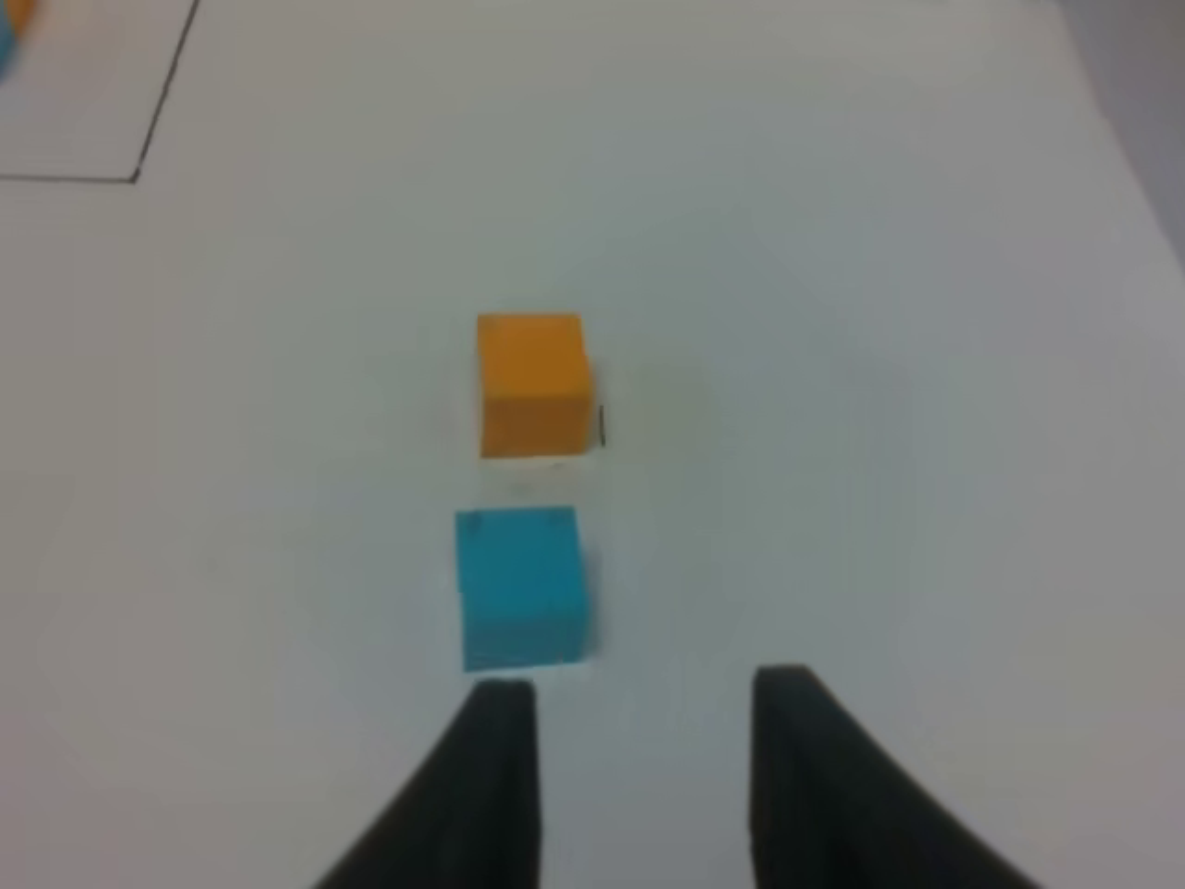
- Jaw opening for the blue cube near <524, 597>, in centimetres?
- Around 4.0 centimeters
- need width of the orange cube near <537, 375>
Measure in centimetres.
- Around 4.0 centimeters
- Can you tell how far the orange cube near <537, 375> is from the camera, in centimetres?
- Around 40.9 centimeters
